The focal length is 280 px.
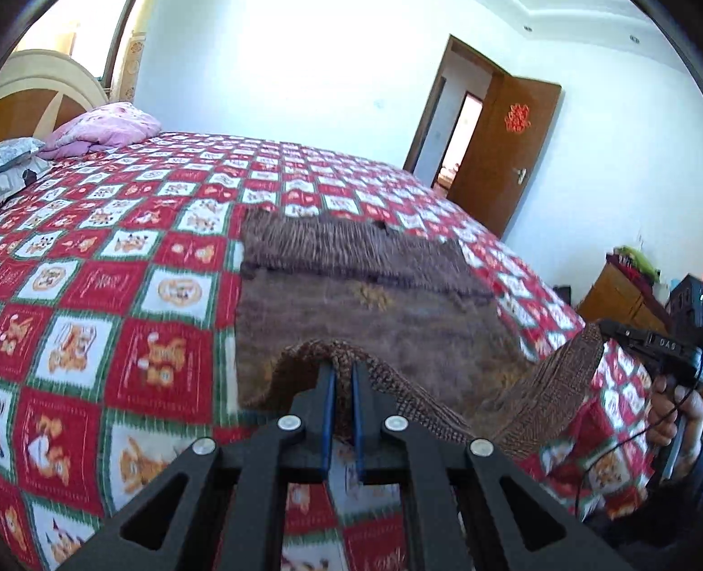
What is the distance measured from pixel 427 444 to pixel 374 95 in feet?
8.74

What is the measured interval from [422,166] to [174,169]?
4373mm

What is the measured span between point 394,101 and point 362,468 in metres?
2.74

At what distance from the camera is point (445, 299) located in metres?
0.40

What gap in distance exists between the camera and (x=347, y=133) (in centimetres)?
221.8

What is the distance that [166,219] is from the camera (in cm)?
36.6

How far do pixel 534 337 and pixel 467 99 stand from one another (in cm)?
486.9

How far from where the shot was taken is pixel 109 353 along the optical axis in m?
0.16

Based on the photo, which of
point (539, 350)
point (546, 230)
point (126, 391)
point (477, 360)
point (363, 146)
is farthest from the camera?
point (363, 146)

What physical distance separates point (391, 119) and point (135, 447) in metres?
2.74

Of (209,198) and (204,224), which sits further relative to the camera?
(209,198)

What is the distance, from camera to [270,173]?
0.73 meters

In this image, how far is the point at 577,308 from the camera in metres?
1.54

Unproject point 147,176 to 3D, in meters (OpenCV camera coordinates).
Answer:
(-0.496, -0.278, 0.505)

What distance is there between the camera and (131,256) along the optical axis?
0.877 ft

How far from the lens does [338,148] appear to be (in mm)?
2280

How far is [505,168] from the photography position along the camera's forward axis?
2256 mm

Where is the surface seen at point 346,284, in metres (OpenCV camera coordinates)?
(-0.007, -0.002, 0.349)

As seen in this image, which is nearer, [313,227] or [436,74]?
[313,227]

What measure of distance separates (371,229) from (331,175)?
474 mm

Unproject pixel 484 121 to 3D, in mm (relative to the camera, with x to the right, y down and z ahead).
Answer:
(1497, -1850, 2440)

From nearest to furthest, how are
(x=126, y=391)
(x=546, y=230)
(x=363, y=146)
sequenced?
(x=126, y=391)
(x=546, y=230)
(x=363, y=146)

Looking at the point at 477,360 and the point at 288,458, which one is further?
the point at 477,360
